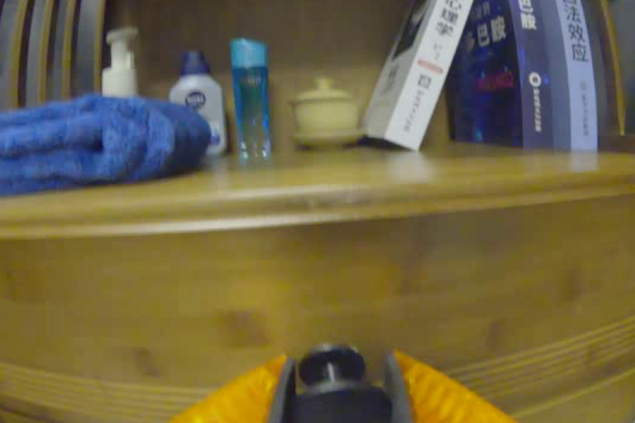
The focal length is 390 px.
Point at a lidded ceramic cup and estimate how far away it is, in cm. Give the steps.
Pixel: (325, 111)
Edge pixels: (294, 114), (358, 109)
Apparent size = sqrt((358 - 294)^2 + (114 - 109)^2) = 64 px
True size: about 6.6 cm
Depth = focal length * true size / apparent size = 390 * 6.6 / 64 = 40.2 cm
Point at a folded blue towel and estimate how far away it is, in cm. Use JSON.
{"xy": [75, 143], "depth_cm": 18.3}
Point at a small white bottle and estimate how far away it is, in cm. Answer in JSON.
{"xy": [197, 98], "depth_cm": 39.9}
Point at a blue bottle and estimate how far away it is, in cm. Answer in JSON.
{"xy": [250, 96], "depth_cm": 39.6}
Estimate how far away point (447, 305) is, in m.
0.147
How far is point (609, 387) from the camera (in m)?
0.171
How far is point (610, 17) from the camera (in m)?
0.243
